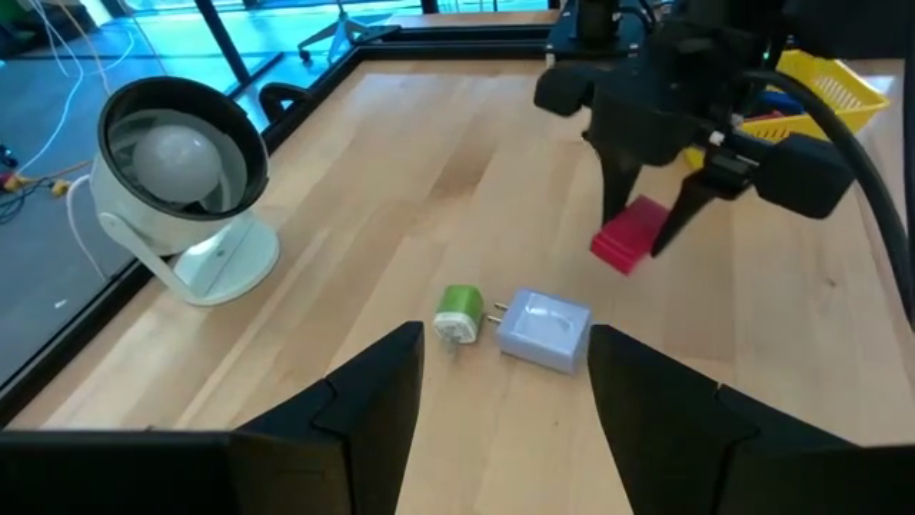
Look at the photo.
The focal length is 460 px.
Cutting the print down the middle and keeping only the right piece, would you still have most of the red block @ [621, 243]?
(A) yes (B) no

(A)

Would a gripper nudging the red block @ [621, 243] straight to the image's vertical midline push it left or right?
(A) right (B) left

(B)

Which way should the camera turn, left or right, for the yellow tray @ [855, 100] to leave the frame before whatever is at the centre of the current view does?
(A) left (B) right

(A)

